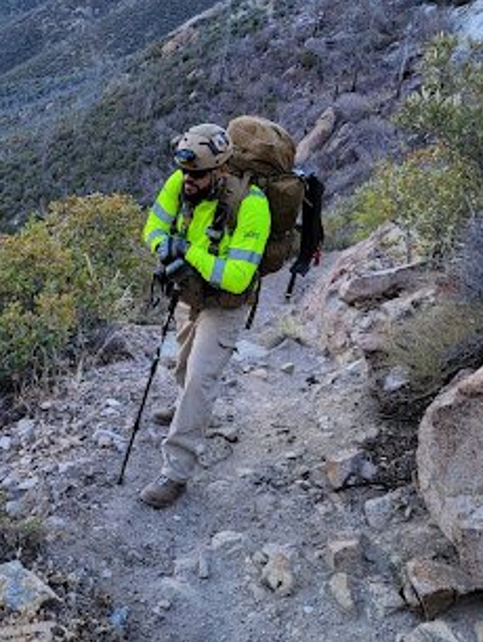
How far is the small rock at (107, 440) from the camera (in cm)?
469.9
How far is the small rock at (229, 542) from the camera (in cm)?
381.6
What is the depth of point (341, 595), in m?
3.397
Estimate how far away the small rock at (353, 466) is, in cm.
409.4
